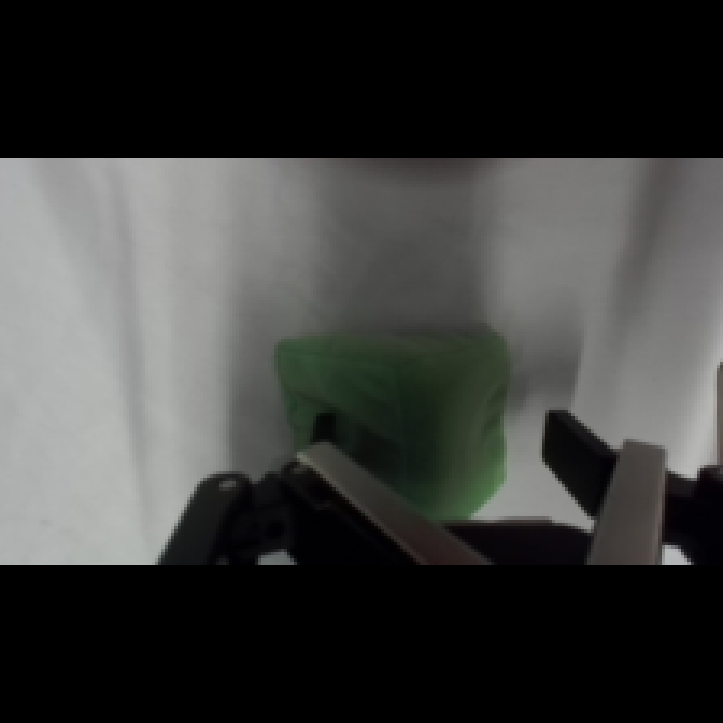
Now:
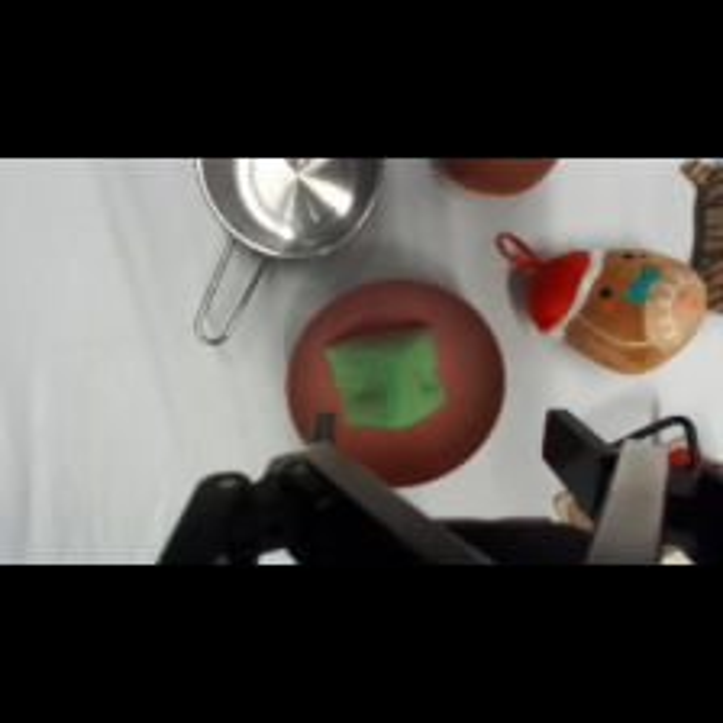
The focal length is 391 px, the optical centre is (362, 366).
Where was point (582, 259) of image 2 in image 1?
out of view
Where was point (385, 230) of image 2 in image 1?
out of view
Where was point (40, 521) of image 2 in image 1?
out of view
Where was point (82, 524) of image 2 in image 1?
out of view
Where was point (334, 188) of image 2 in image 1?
out of view
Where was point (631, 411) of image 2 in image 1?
out of view
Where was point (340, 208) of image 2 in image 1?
out of view
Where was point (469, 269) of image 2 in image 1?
out of view
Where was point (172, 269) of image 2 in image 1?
out of view
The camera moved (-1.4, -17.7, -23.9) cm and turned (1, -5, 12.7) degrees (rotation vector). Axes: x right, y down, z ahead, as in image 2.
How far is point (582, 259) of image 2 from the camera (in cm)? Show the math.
Same point in image 1: out of view, so can't triangulate
Depth by eye ≈ 30.5 cm
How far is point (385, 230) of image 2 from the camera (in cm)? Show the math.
Same point in image 1: out of view, so can't triangulate
Depth by eye ≈ 33.6 cm
